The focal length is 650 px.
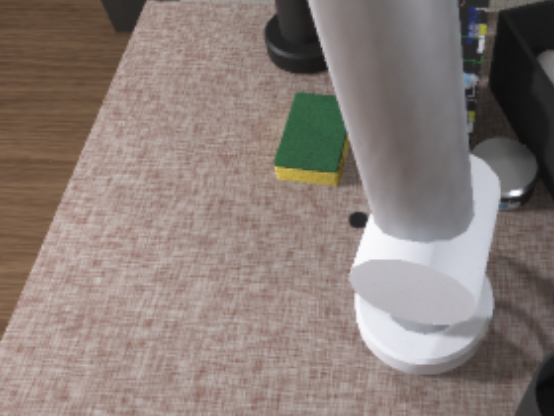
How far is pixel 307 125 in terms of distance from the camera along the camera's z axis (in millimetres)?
771

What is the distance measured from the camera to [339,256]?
70.1 centimetres

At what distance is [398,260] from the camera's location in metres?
0.463

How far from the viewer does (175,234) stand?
2.467ft

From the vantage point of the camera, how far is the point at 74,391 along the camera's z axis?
669 mm

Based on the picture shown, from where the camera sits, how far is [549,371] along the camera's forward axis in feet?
1.754

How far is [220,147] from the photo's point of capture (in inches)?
32.03

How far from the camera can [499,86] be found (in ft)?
2.515
